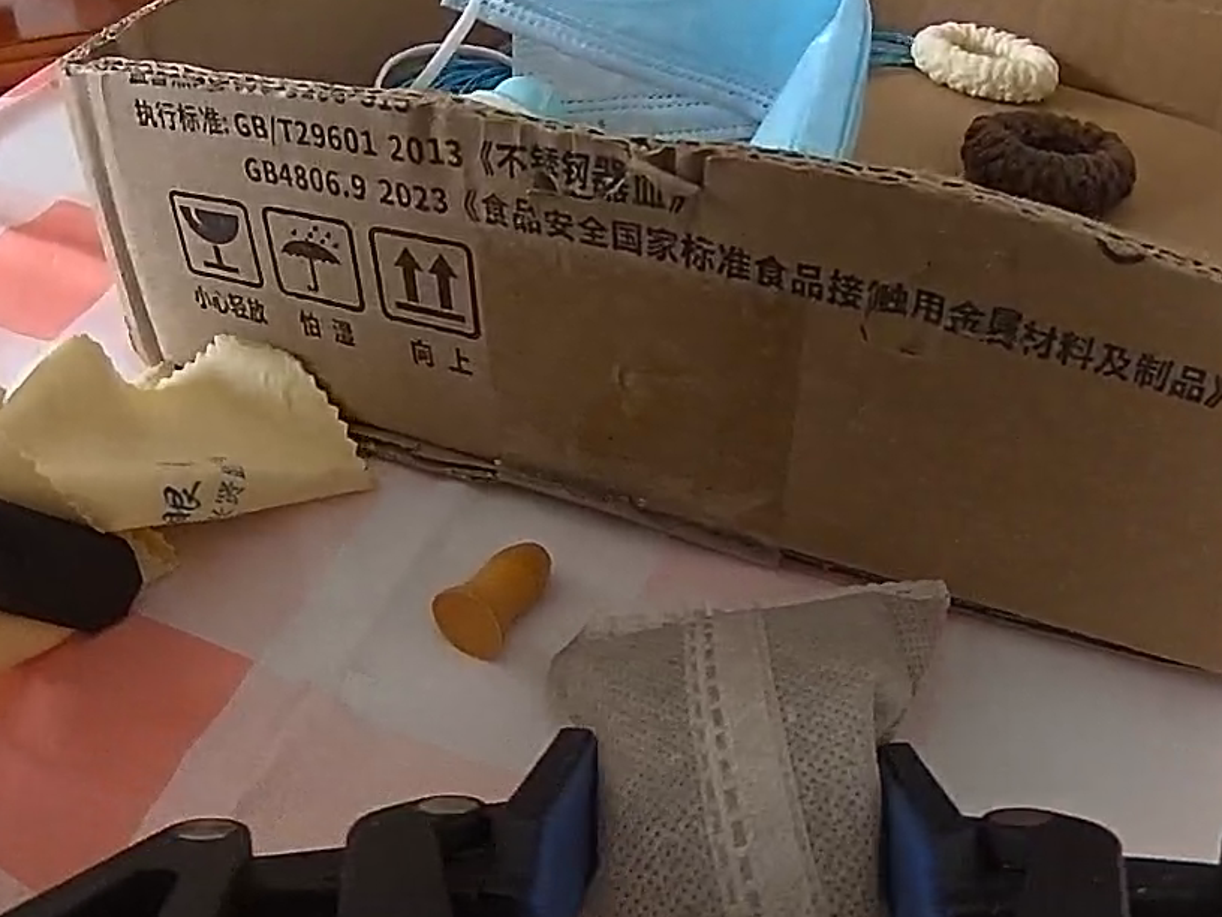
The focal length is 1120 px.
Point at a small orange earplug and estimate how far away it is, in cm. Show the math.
Position in the image: (488, 606)
Edge pixels: (453, 646), (528, 542)
Size in pixels = √((528 − 453)² + (646 − 542)²) = 128 px
Physical size ≈ 2.3 cm
Depth = focal length × physical size ÷ size in pixels = 1120 × 2.3 ÷ 128 = 20.1 cm
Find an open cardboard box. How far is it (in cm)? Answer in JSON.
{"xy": [927, 378], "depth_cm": 16.4}
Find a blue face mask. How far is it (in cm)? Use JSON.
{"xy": [658, 41], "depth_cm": 25.5}
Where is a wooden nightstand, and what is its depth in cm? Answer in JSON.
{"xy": [29, 3], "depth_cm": 56.9}
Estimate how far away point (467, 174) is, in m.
0.17
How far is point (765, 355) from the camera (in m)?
0.17
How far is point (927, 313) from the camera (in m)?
0.16
